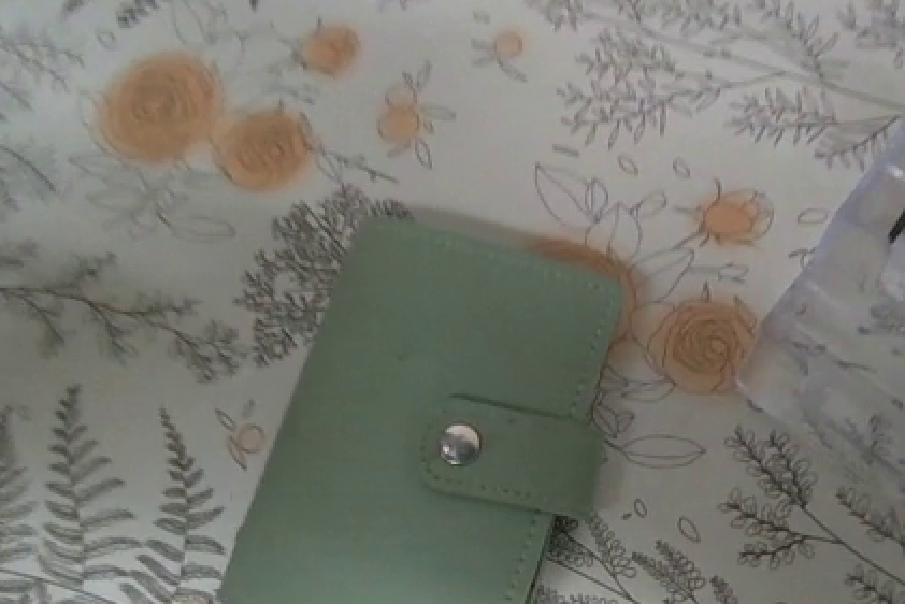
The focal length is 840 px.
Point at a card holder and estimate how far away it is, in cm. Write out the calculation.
Location: (437, 439)
Edges: (292, 395), (589, 510)
Size in pixels = √((589 − 292)² + (510 − 395)²) = 318 px
Actual size ≈ 8.0 cm
Distance from the camera = focal length × actual size ÷ size in pixels = 840 × 8.0 ÷ 318 = 21.1 cm
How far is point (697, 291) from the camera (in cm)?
23.1
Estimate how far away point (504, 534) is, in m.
0.196
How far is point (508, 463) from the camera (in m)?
0.197
